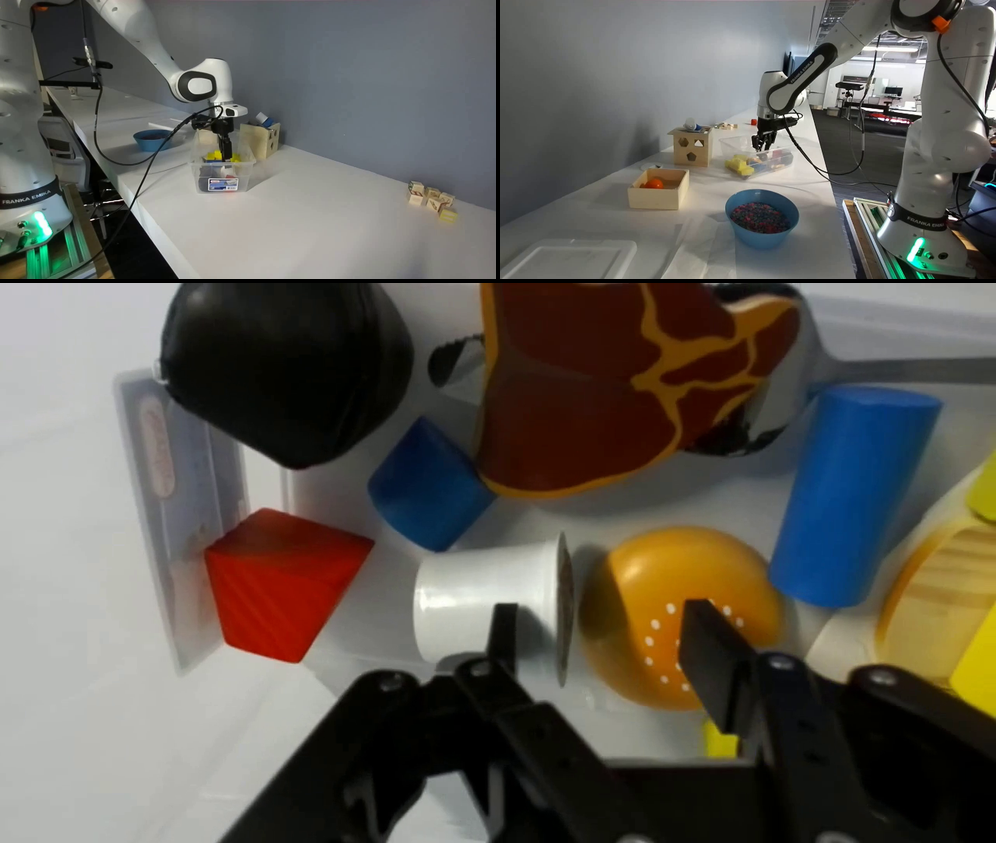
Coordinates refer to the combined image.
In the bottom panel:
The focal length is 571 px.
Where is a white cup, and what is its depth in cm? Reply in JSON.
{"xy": [459, 603], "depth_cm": 16.9}
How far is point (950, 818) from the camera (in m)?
0.103
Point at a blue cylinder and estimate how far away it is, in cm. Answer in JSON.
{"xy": [852, 496], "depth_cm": 15.5}
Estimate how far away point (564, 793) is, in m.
0.080
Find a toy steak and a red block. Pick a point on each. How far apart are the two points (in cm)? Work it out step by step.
Toy steak: pixel (575, 399), depth: about 15.8 cm
Red block: pixel (284, 587), depth: about 16.7 cm
Offset in the image plane: about 9.9 cm
Depth offset = 16.7 - 15.8 = 0.9 cm
Total distance = sqrt(offset in the image plane^2 + depth offset^2) = sqrt(9.9^2 + 0.9^2) = 9.9 cm
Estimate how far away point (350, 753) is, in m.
0.096
